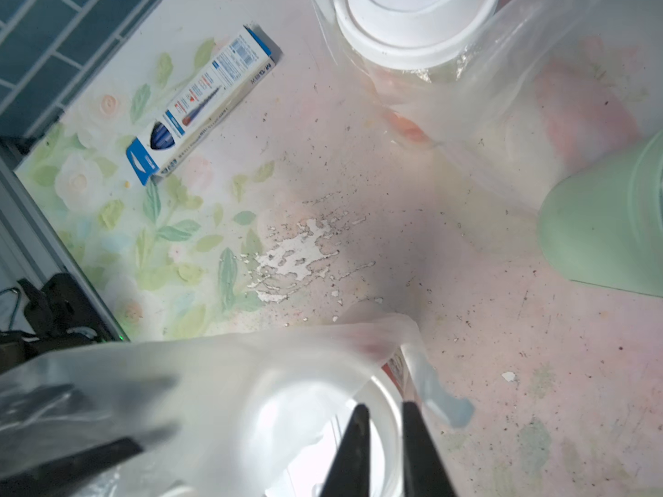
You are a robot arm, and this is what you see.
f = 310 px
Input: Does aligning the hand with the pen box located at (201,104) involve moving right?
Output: Nope
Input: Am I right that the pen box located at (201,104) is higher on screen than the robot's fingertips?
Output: Yep
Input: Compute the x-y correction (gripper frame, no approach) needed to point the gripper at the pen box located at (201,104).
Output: Left by 202 millimetres and up by 62 millimetres
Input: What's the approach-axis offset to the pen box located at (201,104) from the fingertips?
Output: 309 millimetres
